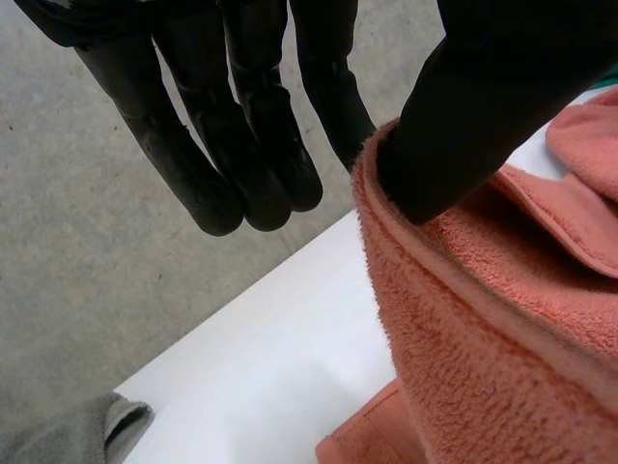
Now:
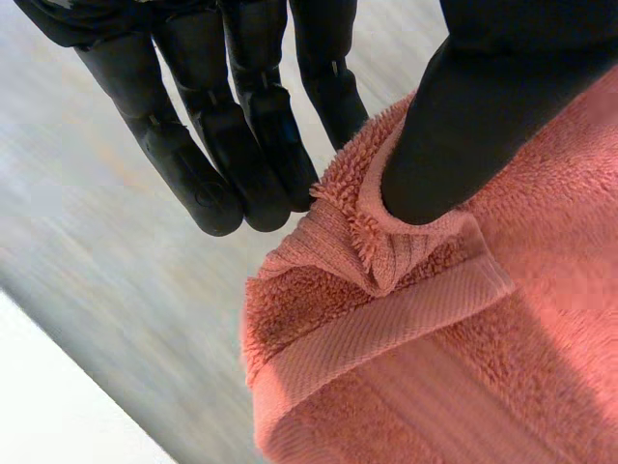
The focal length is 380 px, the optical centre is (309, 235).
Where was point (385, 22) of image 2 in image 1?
out of view
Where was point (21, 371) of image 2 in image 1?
out of view
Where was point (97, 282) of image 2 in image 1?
out of view
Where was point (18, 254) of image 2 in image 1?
out of view
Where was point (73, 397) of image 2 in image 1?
out of view
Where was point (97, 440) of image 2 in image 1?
out of view
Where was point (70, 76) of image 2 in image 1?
out of view
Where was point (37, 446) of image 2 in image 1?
out of view
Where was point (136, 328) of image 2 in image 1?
out of view
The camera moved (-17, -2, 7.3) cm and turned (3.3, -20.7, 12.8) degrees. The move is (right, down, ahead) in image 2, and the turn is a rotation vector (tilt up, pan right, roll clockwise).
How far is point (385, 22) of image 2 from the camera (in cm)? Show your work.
In image 1: out of view, so can't triangulate
Estimated depth: about 57.3 cm
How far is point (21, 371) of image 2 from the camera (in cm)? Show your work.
In image 1: out of view, so can't triangulate
Estimated depth: about 45.8 cm
